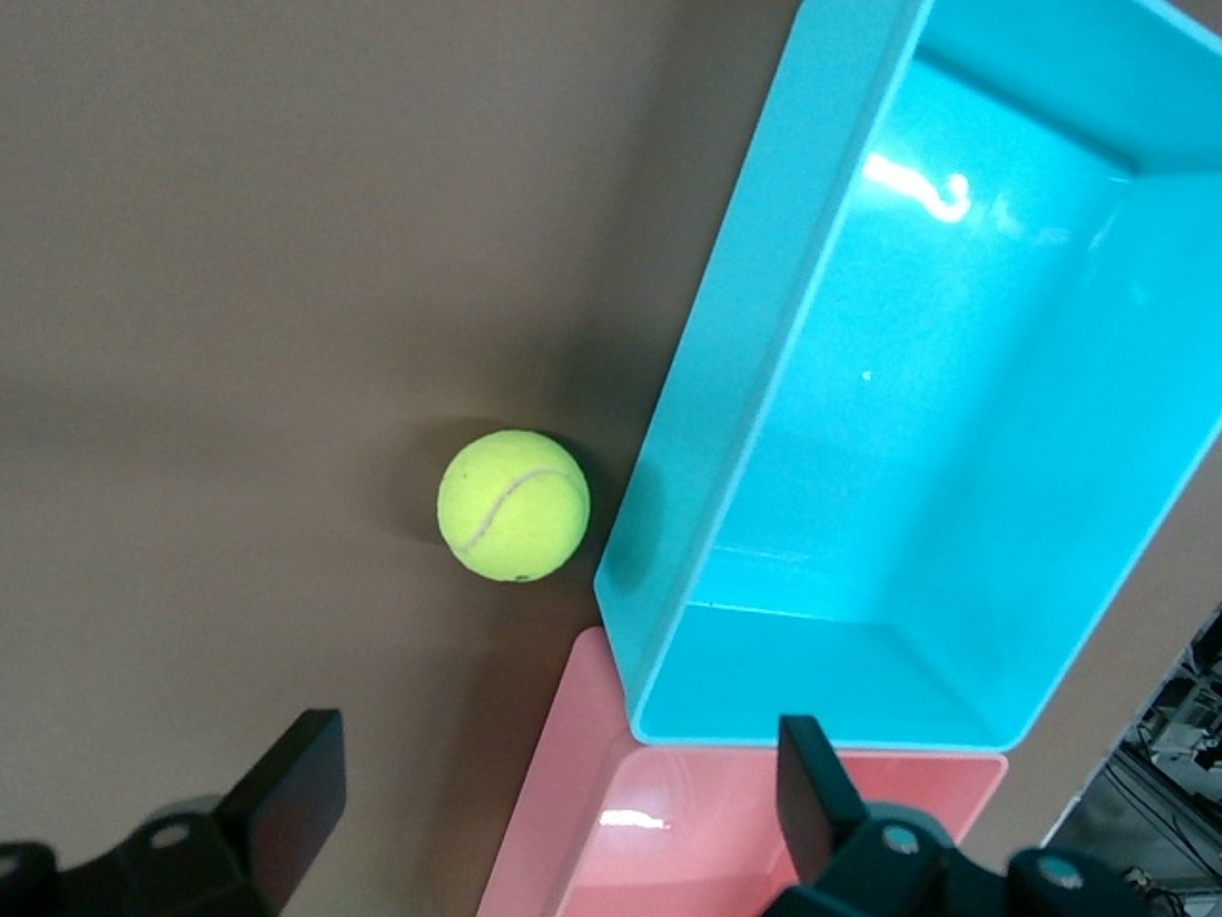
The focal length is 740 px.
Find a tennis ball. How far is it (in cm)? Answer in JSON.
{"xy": [510, 503], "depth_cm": 29.9}
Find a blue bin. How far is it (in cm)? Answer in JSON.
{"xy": [760, 327], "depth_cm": 27.5}
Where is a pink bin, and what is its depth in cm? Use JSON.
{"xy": [573, 824], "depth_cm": 35.2}
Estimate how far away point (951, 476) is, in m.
0.44
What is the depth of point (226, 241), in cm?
27.8
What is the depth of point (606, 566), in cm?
37.7
